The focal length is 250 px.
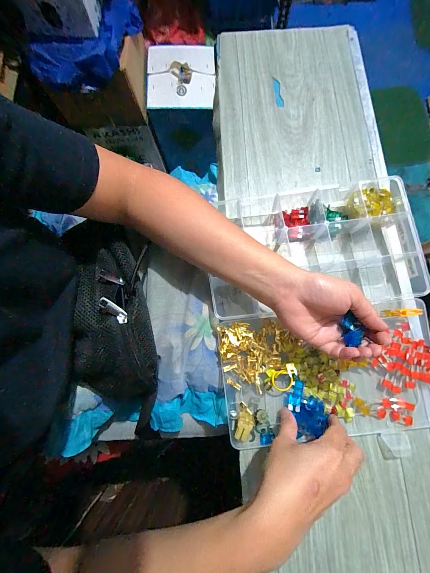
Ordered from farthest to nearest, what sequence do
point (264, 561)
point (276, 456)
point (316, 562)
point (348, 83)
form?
point (348, 83), point (316, 562), point (276, 456), point (264, 561)

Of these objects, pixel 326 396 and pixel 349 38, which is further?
pixel 349 38

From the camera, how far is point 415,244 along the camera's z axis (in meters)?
0.324

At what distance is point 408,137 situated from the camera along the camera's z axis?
1379 mm

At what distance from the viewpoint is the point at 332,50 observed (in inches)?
18.11

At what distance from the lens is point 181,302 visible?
35.2cm

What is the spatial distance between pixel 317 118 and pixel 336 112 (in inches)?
1.40

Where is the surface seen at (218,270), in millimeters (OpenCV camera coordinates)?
(5, -18, 291)

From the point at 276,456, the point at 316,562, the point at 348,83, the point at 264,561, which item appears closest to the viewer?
the point at 264,561

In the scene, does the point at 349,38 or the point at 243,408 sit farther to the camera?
the point at 349,38

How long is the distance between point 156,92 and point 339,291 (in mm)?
975

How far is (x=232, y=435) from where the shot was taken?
0.324 metres

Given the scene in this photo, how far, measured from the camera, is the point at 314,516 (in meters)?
0.214

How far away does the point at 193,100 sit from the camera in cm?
84.9

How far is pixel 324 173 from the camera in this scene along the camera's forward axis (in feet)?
1.325

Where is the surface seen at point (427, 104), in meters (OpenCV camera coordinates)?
(1.125, -0.959, 1.281)

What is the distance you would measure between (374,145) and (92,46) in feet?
2.485

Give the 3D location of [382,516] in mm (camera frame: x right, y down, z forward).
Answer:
(206, 282, 298)

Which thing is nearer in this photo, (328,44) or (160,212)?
(160,212)

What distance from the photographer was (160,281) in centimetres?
35.7

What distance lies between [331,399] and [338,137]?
0.423 m

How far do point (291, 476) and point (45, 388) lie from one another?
316mm

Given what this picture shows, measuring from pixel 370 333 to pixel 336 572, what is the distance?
0.289 metres
